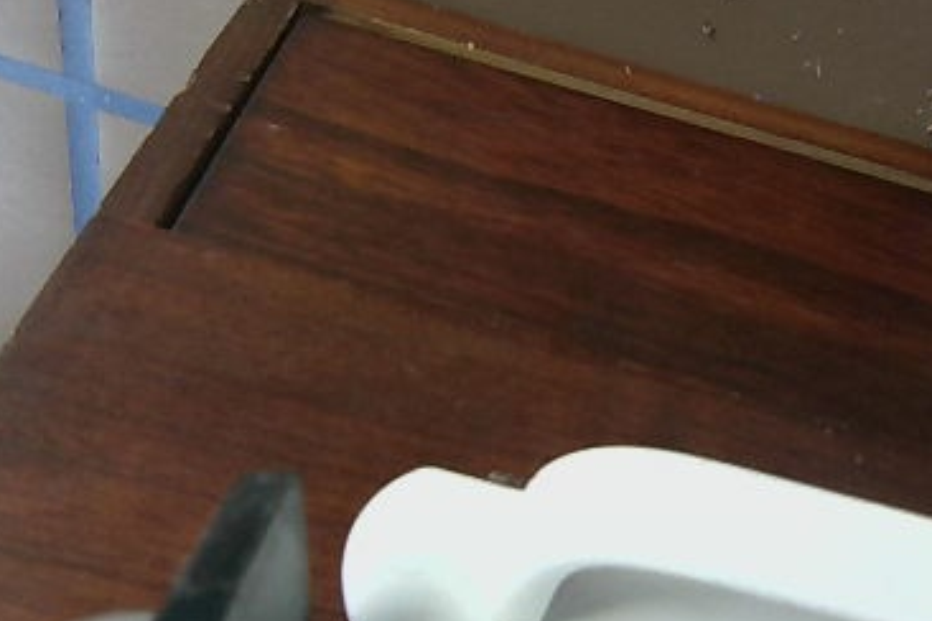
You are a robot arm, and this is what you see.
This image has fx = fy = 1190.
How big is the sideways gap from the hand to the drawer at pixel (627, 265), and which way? 0.2 cm left
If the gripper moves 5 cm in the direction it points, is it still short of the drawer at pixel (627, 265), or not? Yes
